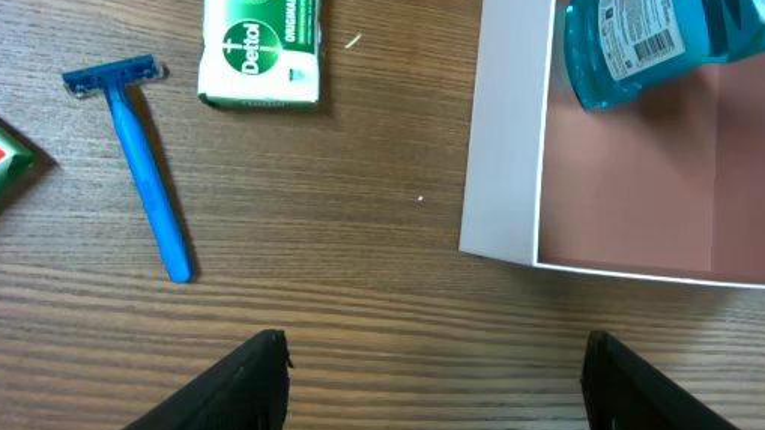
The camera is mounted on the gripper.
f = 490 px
[request] how far in front of the tool tip is the blue razor near (108, 77), along the approach
(in m) Roughly is fine.
[reply] approximately 0.16 m
[request] how far from the teal bottle near (693, 8) are the gripper tips right now
(in m) Roughly is fine.
[reply] approximately 0.21 m
[request] sideways + vertical offset from gripper axis to the blue razor near (108, 77)
(in m) Roughly is fine.
[reply] left: 0.16 m; up: 0.01 m
